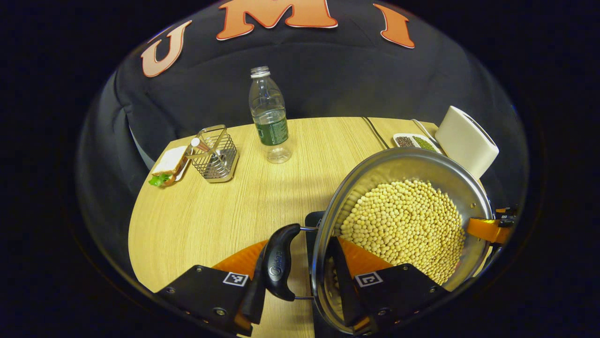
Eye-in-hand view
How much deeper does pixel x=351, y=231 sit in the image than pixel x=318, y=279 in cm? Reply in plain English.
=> Around 8 cm, I think.
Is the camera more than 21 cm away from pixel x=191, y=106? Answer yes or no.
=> Yes.
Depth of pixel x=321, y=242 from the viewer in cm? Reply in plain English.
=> 11 cm.
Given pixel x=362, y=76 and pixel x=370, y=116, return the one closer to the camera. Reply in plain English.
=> Pixel x=362, y=76 is nearer the lens.
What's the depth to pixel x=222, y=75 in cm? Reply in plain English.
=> I'd estimate 33 cm.
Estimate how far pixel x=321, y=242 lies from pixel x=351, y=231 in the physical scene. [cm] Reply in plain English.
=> Roughly 7 cm.
